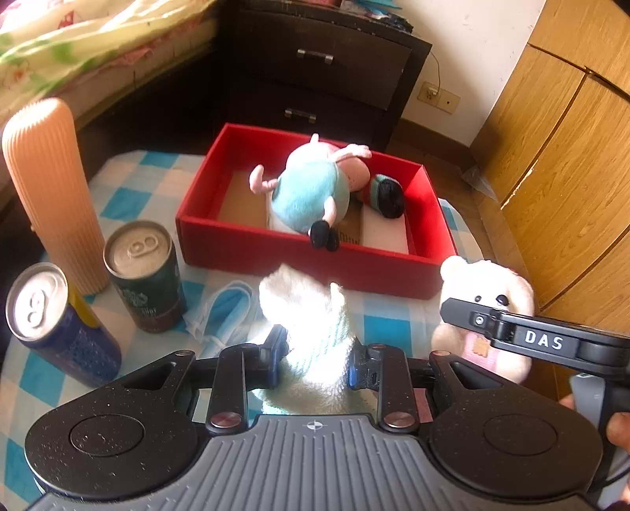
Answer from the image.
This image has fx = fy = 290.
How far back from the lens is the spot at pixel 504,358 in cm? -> 16.5 cm
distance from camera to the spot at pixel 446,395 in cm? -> 7.1 cm
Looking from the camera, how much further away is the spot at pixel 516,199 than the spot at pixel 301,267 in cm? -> 47.9 cm
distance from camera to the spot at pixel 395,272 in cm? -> 28.4 cm
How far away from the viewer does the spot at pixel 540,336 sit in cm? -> 11.0 cm
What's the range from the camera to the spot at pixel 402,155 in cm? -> 107.1 cm
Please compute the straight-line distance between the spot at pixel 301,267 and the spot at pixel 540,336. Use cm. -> 21.4 cm
